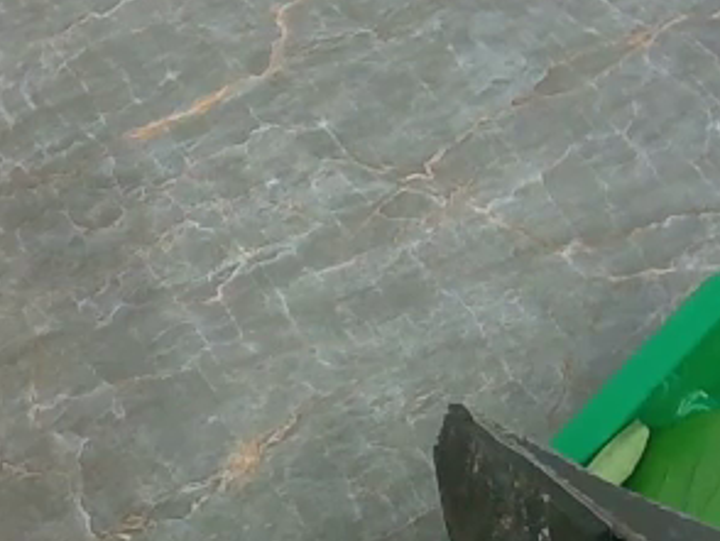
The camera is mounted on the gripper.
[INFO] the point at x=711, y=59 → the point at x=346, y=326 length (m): 0.213
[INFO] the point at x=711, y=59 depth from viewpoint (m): 0.463
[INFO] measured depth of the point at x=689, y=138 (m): 0.438
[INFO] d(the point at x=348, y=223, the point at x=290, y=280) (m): 0.037
